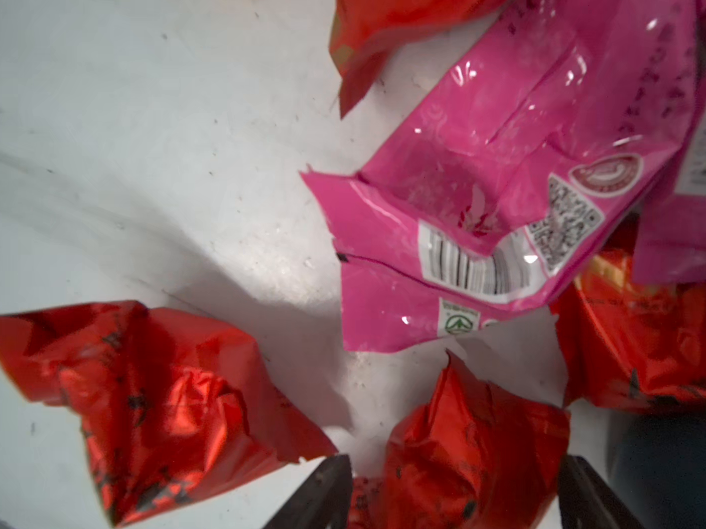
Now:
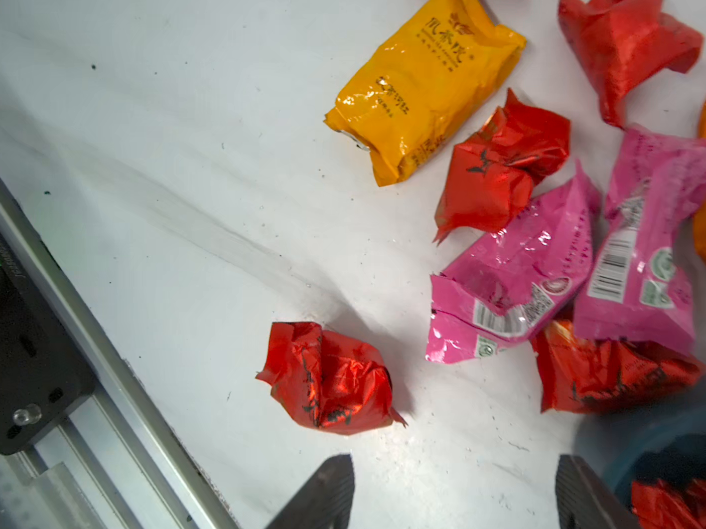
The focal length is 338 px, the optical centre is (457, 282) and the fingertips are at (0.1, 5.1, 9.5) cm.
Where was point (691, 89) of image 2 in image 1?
out of view
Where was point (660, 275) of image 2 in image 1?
out of view
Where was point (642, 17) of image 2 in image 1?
out of view
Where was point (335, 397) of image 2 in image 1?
[169, 445]
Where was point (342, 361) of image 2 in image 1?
[175, 372]
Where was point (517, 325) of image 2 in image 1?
[522, 272]
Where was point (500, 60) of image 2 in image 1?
out of view
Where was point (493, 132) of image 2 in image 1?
out of view
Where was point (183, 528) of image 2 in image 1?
out of view
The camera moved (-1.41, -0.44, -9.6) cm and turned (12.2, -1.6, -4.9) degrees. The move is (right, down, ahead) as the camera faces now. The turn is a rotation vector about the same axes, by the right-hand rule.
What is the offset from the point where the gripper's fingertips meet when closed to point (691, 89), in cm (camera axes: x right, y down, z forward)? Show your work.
Same point in image 1: out of view, so can't triangulate
Depth by eye ≈ 20.8 cm
Right of the camera ≈ 14.4 cm
Down from the camera ≈ -11.1 cm
From the fingertips = (right, down, depth) - fingertips = (14.4, -11.1, 20.8) - (0.1, 5.1, 9.5) = (14.3, -16.2, 11.3) cm
Between the fingers? no
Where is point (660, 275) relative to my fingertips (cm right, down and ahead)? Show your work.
Same point in image 1: out of view, so can't triangulate
Depth by eye ≈ 15.3 cm
Right of the camera = (x - centre x) × depth / focal length = (660 - 457) × 15.3 / 338 = 9.2 cm
Down from the camera = (y - centre y) × depth / focal length = (275 - 282) × 15.3 / 338 = -0.3 cm
From the fingertips = (right, down, depth) - fingertips = (9.2, -0.3, 15.3) - (0.1, 5.1, 9.5) = (9.1, -5.4, 5.8) cm
Between the fingers? no
